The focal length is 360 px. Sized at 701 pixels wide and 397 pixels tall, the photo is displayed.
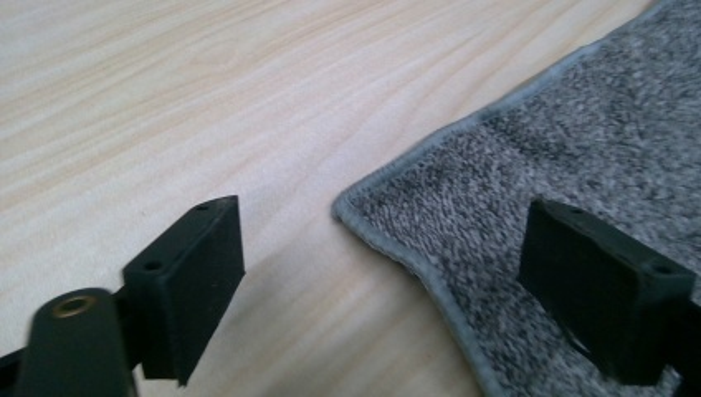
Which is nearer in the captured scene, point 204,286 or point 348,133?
point 204,286

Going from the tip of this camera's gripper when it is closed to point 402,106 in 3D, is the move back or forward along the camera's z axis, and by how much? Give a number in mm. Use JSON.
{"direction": "forward", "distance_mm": 33}

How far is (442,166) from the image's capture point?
13.4cm

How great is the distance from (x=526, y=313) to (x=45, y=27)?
0.205 m

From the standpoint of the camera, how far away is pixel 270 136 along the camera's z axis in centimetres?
13.5

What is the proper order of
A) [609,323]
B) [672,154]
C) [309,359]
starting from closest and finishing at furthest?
[609,323]
[309,359]
[672,154]

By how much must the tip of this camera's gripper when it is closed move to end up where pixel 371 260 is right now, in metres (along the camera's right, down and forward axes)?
(-0.003, 0.013, 0.007)

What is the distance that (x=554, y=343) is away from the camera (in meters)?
0.095

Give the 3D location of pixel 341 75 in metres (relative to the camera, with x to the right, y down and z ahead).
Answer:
(-0.004, -0.052, 0.150)

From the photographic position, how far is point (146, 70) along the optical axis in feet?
0.465

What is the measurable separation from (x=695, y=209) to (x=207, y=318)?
0.176 meters

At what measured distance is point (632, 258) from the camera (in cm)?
6.2

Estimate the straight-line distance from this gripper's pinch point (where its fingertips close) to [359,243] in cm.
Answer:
1.4

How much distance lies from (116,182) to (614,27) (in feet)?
0.769

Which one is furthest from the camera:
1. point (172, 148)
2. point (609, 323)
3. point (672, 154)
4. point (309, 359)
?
point (672, 154)

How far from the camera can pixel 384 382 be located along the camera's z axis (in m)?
0.107

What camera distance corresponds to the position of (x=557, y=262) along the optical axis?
7.6cm

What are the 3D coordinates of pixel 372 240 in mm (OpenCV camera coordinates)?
(7, 14, 119)

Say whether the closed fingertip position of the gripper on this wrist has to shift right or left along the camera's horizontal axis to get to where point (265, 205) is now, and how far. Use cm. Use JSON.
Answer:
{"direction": "left", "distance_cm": 3.9}

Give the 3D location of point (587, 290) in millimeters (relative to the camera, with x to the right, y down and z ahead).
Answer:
(45, 18, 68)

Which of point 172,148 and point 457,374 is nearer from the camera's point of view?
point 457,374

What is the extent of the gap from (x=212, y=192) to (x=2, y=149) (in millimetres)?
74

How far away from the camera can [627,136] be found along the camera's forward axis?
152 mm

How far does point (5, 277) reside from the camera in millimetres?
108

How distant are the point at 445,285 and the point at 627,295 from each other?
0.046 meters

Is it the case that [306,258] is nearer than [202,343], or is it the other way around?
[202,343]

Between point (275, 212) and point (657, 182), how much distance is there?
5.93 inches
